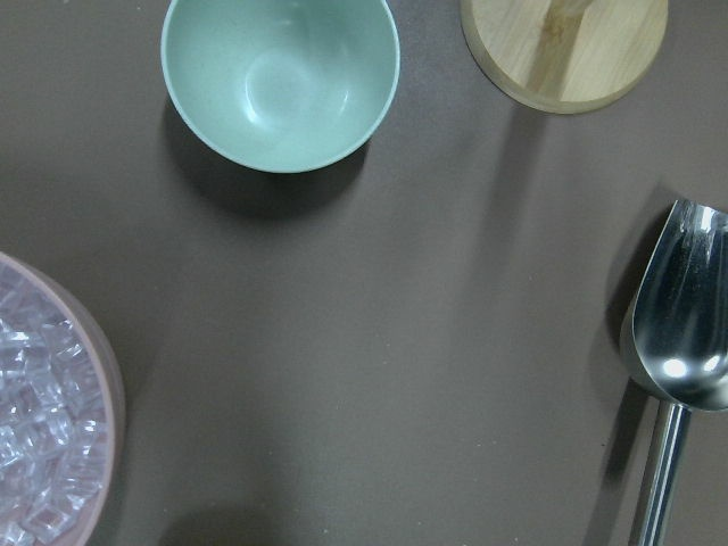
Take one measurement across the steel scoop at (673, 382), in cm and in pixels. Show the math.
True size ≈ 18.6 cm
Opposite edges: (673, 204), (673, 488)
Size in pixels = 488 − 204 = 284 px
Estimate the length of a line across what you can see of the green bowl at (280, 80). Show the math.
True size ≈ 12.9 cm
Opposite edges: (166, 86), (396, 86)
Size in pixels = 396 − 166 = 230 px
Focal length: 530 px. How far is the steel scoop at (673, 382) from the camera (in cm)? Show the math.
Distance from the camera = focal length × true size / size in pixels = 530 × 18.6 / 284 = 34.7 cm
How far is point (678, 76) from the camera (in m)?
0.382
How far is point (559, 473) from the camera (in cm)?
37.1
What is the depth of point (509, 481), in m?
0.367
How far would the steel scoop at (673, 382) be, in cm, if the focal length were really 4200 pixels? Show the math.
Distance from the camera = focal length × true size / size in pixels = 4200 × 18.6 / 284 = 275.1 cm
